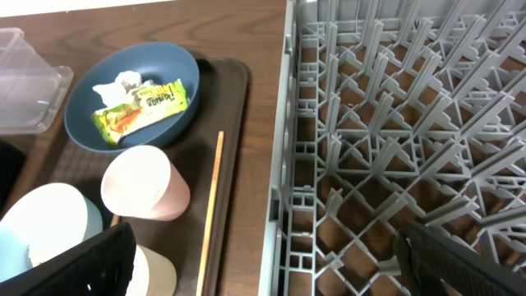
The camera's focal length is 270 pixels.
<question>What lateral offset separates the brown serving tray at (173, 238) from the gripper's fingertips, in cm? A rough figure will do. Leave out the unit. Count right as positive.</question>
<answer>-11</answer>
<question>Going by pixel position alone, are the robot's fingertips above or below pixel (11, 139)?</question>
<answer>below</answer>
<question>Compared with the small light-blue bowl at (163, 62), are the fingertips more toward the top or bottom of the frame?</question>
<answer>bottom</answer>
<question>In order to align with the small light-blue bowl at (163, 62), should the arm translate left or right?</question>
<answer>left</answer>
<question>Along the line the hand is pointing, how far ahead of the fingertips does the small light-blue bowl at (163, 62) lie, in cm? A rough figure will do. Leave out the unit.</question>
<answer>37</answer>
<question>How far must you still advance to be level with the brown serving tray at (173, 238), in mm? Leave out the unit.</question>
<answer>179</answer>
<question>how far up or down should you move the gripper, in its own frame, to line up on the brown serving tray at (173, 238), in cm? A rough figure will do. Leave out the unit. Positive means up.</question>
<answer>-17</answer>
